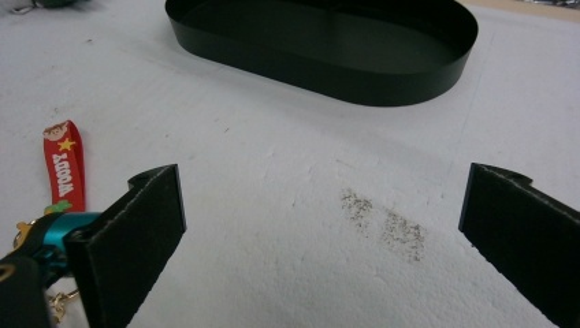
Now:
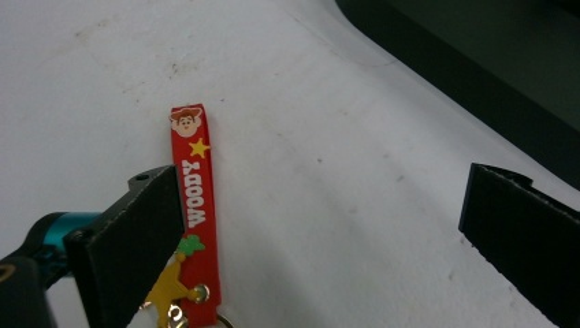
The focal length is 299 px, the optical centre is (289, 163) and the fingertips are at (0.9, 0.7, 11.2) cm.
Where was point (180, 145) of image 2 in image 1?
[51, 146]
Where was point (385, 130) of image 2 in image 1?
[215, 106]
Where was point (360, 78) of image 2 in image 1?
[197, 82]
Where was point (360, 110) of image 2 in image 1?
[197, 99]
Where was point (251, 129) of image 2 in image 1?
[114, 131]
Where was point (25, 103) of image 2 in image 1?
out of view
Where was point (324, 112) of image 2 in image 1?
[171, 107]
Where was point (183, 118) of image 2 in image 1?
[53, 130]
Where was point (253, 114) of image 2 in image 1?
[117, 121]
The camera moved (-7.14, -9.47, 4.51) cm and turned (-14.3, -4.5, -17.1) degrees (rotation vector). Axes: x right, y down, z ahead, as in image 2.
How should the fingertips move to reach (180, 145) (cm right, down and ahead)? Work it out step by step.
Match in image 1: (51, 146)
Lens distortion: small
Without the rotation = (51, 146) rotated by (14.3, 4.5, 17.1) degrees = (98, 4)
Disparity in y = 4 − 145 = -141 px
Pixels from centre = 4 − 163 = -159 px
Depth = (focal length × move down − pixels from centre × move ahead) ÷ disparity = (299 × (-9.47) − (-159) × 4.51) ÷ (-141) = (-2831.53 − (-717.09)) ÷ (-141) = -2114.44 ÷ (-141) = 15.0 cm
Right of the camera = (x − centre x) × depth ÷ focal length = (180 − 289) × 15.0 ÷ 299 = -5.5 cm
Down from the camera = (y − centre y) × depth ÷ focal length = (145 − 163) × 15.0 ÷ 299 = -0.9 cm
Offset = (right, down, depth) − fingertips = (-5.5, -0.9, 15.0) − (0.9, 0.7, 11.2) = (-6.4, -1.6, 3.8) cm
Between the fingers? no
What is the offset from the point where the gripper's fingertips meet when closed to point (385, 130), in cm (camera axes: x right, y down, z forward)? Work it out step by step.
Match in image 1: (215, 106)
Lens distortion: small
Without the rotation = (215, 106) rotated by (14.3, 4.5, 17.1) degrees = (267, 8)
Disparity in y = 8 − 130 = -122 px
Pixels from centre = 8 − 163 = -155 px
Depth = (focal length × move down − pixels from centre × move ahead) ÷ disparity = (299 × (-9.47) − (-155) × 4.51) ÷ (-122) = (-2831.53 − (-699.05)) ÷ (-122) = -2132.48 ÷ (-122) = 17.5 cm
Right of the camera = (x − centre x) × depth ÷ focal length = (385 − 289) × 17.5 ÷ 299 = 5.6 cm
Down from the camera = (y − centre y) × depth ÷ focal length = (130 − 163) × 17.5 ÷ 299 = -1.9 cm
Offset = (right, down, depth) − fingertips = (5.6, -1.9, 17.5) − (0.9, 0.7, 11.2) = (4.7, -2.6, 6.3) cm
Between the fingers? no
